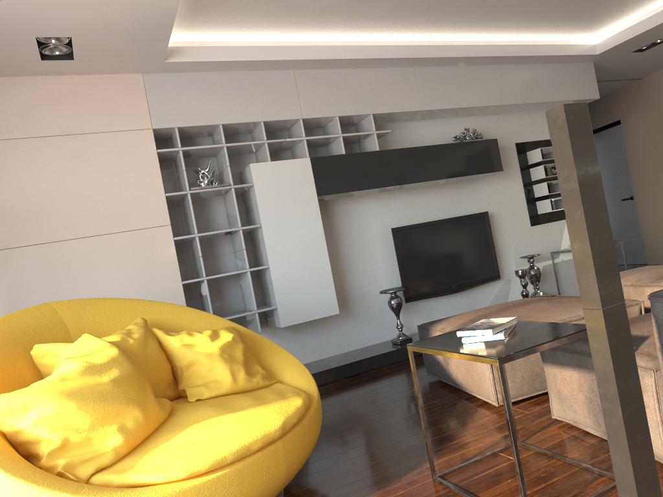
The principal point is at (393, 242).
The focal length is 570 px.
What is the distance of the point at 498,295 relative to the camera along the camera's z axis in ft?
19.0

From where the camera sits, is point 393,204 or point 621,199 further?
point 621,199

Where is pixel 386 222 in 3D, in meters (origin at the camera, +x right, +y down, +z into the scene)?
(-0.07, -0.19, 5.29)

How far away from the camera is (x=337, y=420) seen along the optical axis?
11.1ft

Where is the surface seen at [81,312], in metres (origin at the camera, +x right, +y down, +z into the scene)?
(-1.46, 0.33, 2.67)

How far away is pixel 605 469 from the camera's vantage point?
6.97 feet

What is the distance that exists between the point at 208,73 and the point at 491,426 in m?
3.23

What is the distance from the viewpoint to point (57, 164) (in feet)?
12.4

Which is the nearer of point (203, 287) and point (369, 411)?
point (369, 411)

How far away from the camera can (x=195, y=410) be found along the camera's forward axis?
2.29 m

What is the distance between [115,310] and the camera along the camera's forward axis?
280cm

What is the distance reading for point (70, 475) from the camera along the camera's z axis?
1.80 meters

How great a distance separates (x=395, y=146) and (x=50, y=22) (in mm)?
2993

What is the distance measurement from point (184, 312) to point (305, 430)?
1.07 meters

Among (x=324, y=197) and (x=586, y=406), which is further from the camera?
(x=324, y=197)

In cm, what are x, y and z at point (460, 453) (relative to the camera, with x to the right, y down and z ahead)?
(30, 94, 254)

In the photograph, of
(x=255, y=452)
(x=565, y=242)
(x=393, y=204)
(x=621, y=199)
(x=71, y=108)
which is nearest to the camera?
(x=255, y=452)

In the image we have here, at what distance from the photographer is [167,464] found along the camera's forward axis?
189 centimetres

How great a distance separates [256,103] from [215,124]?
1.19 feet

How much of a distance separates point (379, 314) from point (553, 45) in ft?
10.3

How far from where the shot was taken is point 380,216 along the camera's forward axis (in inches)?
207

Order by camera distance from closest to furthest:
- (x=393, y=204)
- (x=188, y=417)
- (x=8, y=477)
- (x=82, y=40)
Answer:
1. (x=8, y=477)
2. (x=188, y=417)
3. (x=82, y=40)
4. (x=393, y=204)

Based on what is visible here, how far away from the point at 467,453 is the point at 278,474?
849 mm
